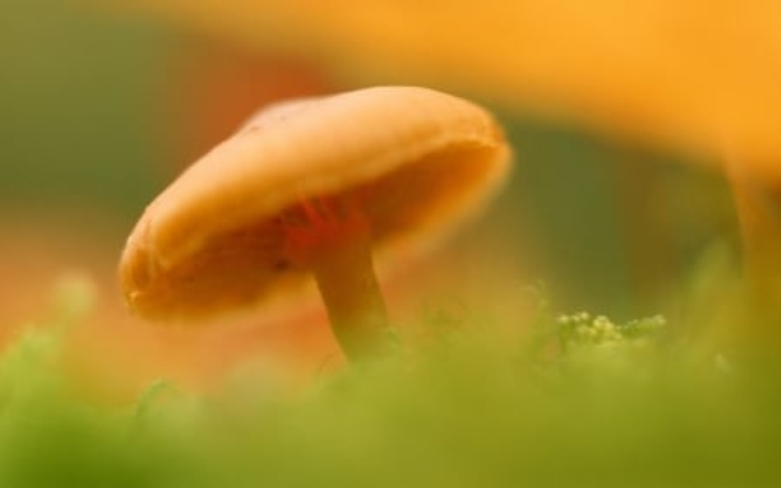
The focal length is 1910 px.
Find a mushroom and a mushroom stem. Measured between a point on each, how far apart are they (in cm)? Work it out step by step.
Mushroom: pixel (315, 209), depth: about 14.4 cm
Mushroom stem: pixel (353, 297), depth: about 14.7 cm
Gap in the image plane: about 0.7 cm
Depth gap = 14.7 - 14.4 = 0.3 cm
Straight-line distance = sqrt(gap in the image plane^2 + depth gap^2) = sqrt(0.7^2 + 0.3^2) = 0.8 cm
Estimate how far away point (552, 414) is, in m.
0.09
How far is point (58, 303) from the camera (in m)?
0.13
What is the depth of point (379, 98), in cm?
13.2
